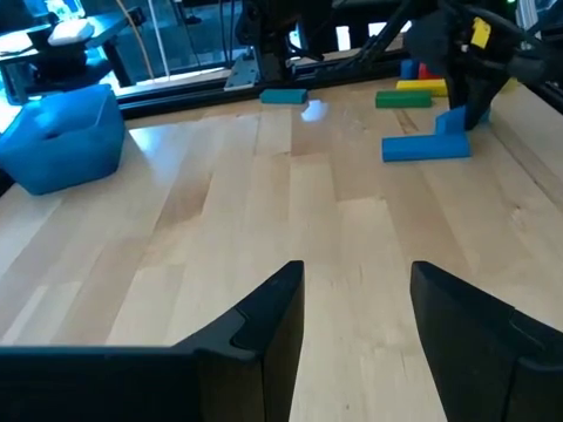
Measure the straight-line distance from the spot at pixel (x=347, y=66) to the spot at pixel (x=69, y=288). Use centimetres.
48.4
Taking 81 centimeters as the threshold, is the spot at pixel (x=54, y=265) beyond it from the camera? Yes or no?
No
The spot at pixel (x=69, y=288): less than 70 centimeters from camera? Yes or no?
Yes
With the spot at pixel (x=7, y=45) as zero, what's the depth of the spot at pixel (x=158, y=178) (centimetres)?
-142.6
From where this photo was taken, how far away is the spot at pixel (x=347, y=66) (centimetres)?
59.5
